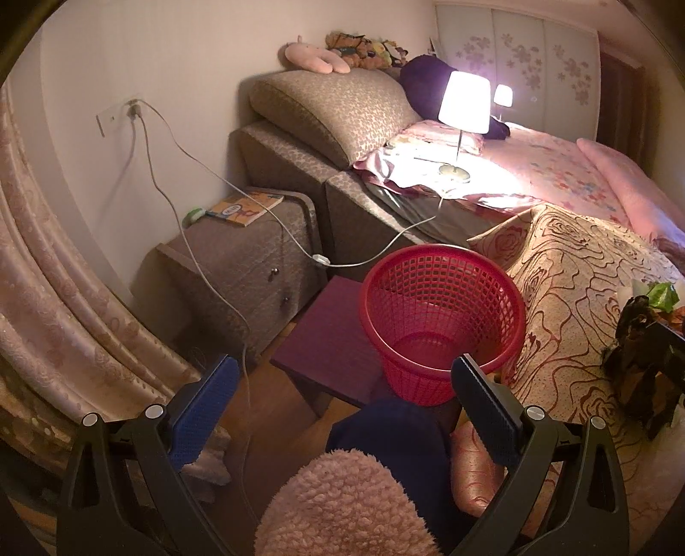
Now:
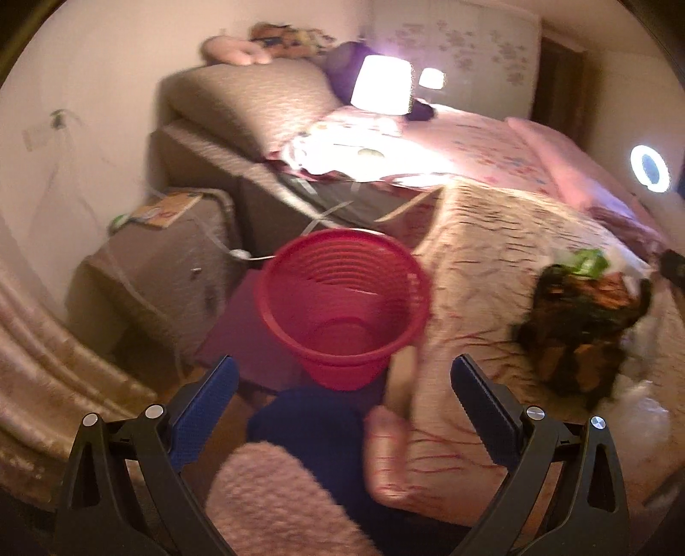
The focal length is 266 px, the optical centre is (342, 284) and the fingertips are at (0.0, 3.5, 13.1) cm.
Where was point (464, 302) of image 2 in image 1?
[560, 326]
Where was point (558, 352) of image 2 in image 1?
[636, 378]
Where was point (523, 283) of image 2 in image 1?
[607, 312]
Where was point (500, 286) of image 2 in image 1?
[589, 313]
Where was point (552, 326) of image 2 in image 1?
[635, 354]
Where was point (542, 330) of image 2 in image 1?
[626, 357]
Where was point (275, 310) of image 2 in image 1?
[373, 319]
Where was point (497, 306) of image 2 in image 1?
[587, 332]
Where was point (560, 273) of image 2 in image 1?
[643, 304]
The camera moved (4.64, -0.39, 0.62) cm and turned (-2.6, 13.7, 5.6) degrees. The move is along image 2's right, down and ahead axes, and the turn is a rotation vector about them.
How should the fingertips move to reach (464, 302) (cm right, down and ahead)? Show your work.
Match in image 1: (560, 326)
Lens distortion: too large to triangulate
Estimated depth ≈ 20.9 cm
Right of the camera ≈ 10.4 cm
Down from the camera ≈ 1.5 cm
From the fingertips = (right, down, depth) - fingertips = (10.4, 1.5, 20.9) - (0.0, 3.5, 13.1) = (10.4, -2.0, 7.8) cm
If I closed now, would that point be between the fingertips? no
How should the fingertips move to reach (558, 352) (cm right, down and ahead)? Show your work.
Match in image 1: (636, 378)
Lens distortion: too large to triangulate
Estimated depth ≈ 13.3 cm
Right of the camera ≈ 14.9 cm
Down from the camera ≈ 4.7 cm
From the fingertips = (right, down, depth) - fingertips = (14.9, 4.7, 13.3) - (0.0, 3.5, 13.1) = (14.9, 1.2, 0.2) cm
If I closed now, would that point be between the fingertips? no
